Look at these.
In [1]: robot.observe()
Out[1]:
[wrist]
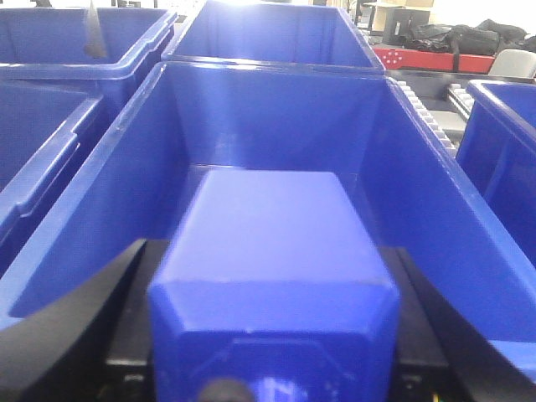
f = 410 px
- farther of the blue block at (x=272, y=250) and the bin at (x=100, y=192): the bin
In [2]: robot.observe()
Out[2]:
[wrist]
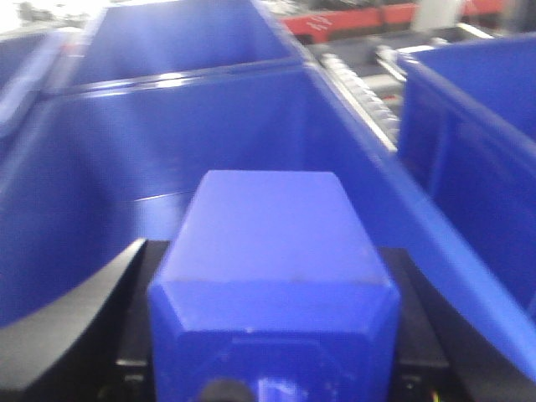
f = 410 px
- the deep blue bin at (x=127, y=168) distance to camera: 56.6 centimetres
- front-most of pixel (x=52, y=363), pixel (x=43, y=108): pixel (x=52, y=363)
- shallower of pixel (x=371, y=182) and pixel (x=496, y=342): pixel (x=496, y=342)
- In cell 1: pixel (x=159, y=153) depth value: 53.6 centimetres
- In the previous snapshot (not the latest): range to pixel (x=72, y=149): 40.3 centimetres
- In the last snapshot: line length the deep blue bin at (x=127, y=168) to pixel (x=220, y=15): 49.1 centimetres
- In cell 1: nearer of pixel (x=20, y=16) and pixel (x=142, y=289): pixel (x=142, y=289)
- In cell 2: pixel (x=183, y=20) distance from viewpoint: 89.9 centimetres
